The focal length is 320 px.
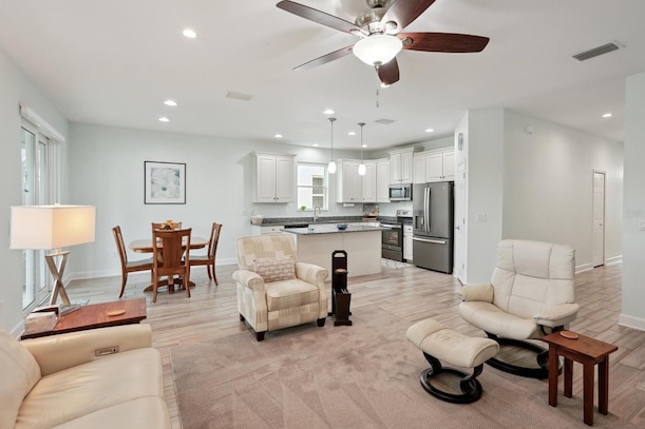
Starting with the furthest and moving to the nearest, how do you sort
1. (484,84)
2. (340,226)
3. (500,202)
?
1. (340,226)
2. (500,202)
3. (484,84)

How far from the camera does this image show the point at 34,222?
2.06 meters

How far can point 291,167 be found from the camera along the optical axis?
756 centimetres

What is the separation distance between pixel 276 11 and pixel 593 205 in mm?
7190

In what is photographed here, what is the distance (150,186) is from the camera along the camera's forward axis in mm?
6311

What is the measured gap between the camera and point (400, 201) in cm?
802

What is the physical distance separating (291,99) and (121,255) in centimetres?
321

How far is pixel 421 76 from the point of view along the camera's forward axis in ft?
11.5

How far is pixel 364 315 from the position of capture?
151 inches

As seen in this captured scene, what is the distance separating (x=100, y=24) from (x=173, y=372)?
2826 millimetres

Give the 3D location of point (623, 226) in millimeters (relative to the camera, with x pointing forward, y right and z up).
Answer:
(3640, 3461, -132)

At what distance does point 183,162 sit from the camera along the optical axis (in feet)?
21.6

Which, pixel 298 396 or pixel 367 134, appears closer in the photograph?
pixel 298 396

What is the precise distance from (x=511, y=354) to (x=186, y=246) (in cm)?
419

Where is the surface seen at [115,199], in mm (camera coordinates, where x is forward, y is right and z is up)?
(6041, -3876, 279)

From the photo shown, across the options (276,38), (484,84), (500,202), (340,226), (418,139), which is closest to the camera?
(276,38)

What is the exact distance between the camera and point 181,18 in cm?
242

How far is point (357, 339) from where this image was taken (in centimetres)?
317

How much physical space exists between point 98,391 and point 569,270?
3346mm

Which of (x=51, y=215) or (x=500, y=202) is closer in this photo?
(x=51, y=215)

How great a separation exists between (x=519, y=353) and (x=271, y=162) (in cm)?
583

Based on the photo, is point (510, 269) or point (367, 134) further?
point (367, 134)

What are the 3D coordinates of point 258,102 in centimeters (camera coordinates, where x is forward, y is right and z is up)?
(448, -90, 157)
